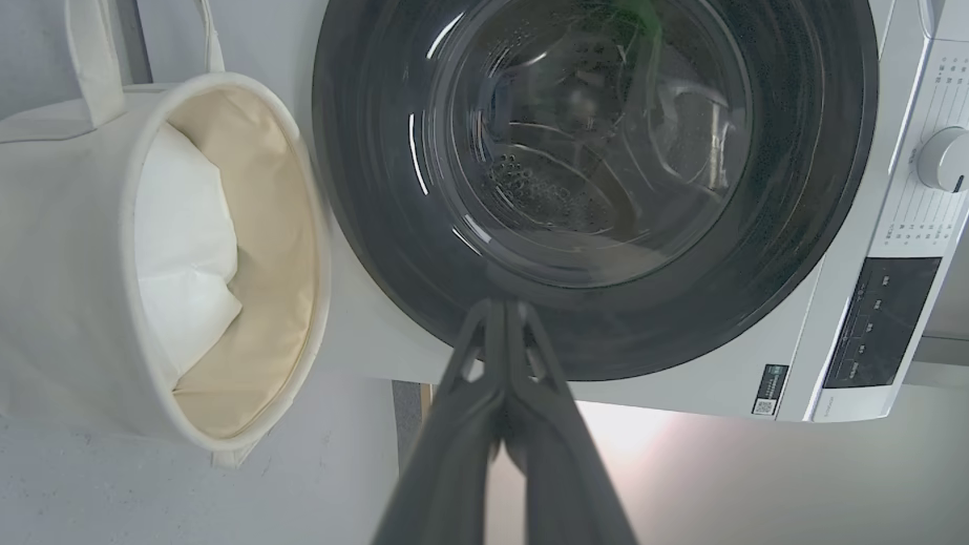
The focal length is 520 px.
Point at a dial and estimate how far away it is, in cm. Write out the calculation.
Pixel: (952, 159)
Endpoints: (944, 190), (960, 128)
Span in the image = sqrt((960 - 944)^2 + (190 - 128)^2) = 64 px
Physical span ≈ 5.1 cm
Depth = focal length * physical span / span in the image = 520 * 5.1 / 64 = 41.4 cm
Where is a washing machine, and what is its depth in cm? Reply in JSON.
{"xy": [649, 96], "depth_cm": 48.1}
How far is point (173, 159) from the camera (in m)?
0.45
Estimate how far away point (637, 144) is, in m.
0.50
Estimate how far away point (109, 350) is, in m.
0.32
